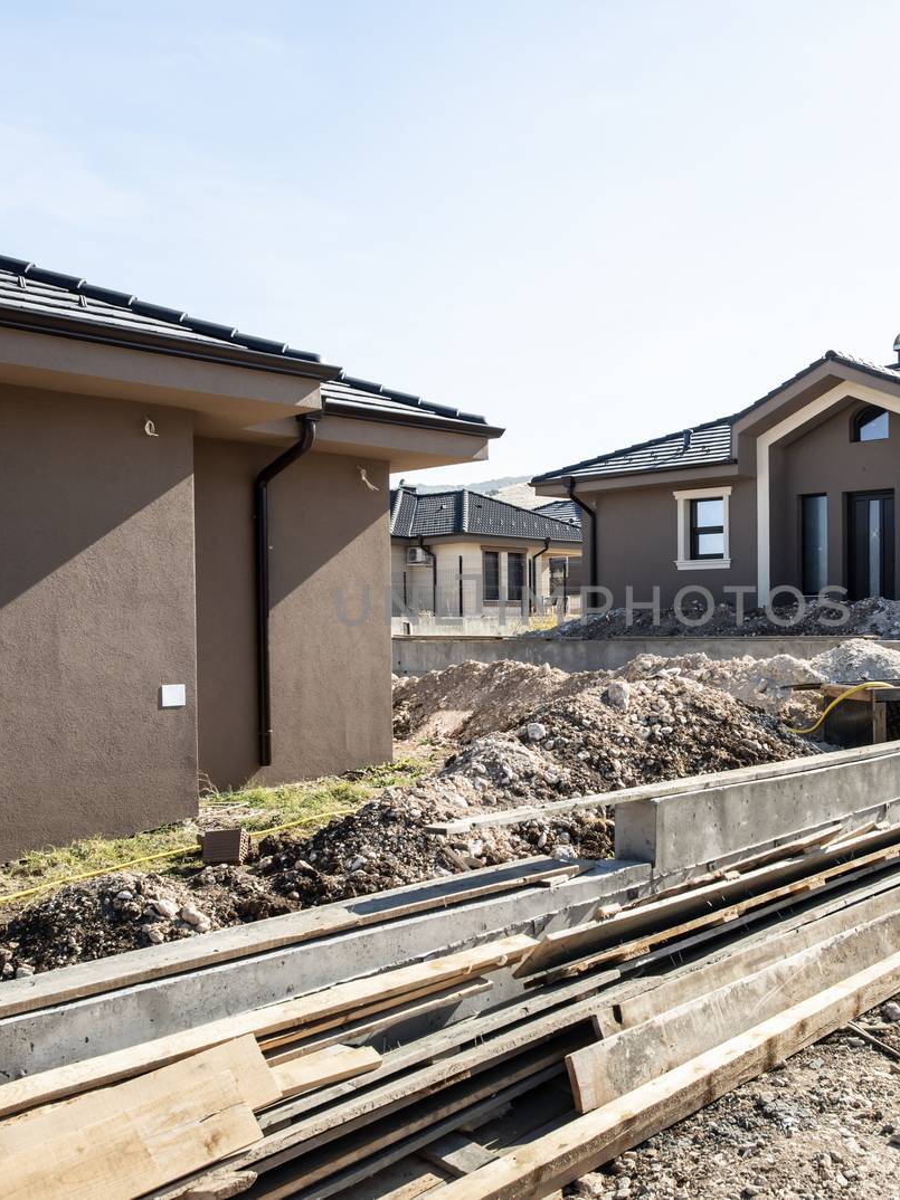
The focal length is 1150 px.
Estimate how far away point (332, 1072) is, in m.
3.404
